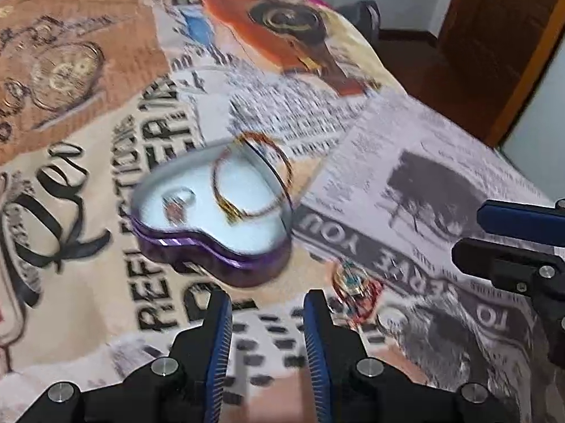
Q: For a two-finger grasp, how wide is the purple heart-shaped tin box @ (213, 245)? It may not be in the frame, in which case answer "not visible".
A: around 0.097 m
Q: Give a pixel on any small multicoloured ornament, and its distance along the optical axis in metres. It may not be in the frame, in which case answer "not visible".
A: (354, 284), 0.208 m
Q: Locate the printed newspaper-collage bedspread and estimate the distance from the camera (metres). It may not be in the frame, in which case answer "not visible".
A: (41, 201), 0.244 m
